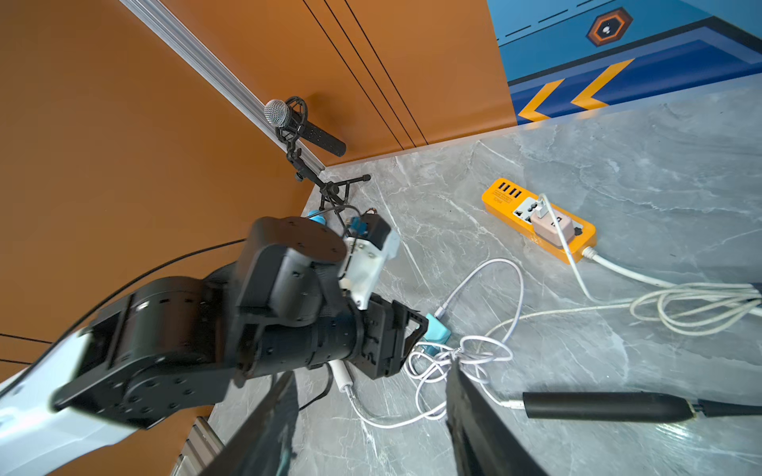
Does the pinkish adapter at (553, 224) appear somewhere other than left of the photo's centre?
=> yes
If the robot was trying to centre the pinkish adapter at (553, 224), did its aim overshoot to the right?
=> no
